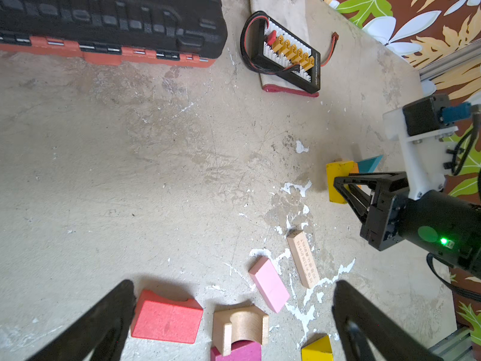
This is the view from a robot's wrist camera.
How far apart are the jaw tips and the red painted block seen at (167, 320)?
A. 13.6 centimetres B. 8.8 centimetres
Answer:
A. 13.6 centimetres
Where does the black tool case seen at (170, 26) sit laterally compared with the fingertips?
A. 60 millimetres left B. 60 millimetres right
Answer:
A. 60 millimetres left
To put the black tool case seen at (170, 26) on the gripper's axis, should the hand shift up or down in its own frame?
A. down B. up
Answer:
B. up
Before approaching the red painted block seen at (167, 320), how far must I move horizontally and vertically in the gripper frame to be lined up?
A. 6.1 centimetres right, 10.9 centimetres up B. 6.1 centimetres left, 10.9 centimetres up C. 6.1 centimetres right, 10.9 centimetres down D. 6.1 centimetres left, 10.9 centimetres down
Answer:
D. 6.1 centimetres left, 10.9 centimetres down
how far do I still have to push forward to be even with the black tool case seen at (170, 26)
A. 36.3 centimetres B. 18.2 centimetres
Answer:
B. 18.2 centimetres
